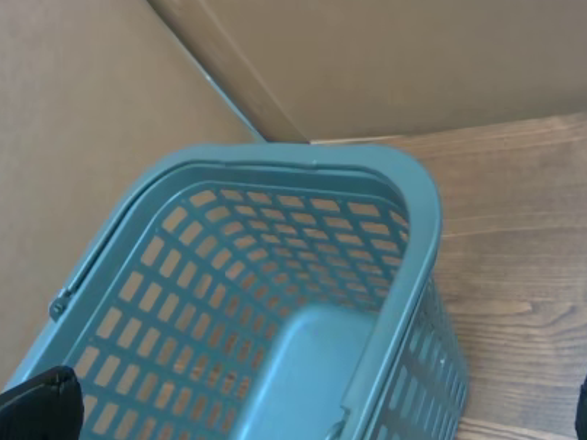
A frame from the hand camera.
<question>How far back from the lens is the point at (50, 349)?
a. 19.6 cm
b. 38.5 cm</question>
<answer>b</answer>
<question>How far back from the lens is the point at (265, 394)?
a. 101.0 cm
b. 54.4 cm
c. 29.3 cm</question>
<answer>b</answer>
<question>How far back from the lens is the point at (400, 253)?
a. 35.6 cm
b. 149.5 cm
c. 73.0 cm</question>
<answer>a</answer>
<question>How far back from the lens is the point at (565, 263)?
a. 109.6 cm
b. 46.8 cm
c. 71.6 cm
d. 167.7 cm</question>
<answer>b</answer>
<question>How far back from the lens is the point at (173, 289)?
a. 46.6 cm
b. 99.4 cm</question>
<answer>a</answer>
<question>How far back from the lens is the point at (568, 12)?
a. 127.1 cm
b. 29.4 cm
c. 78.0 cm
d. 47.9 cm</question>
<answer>d</answer>
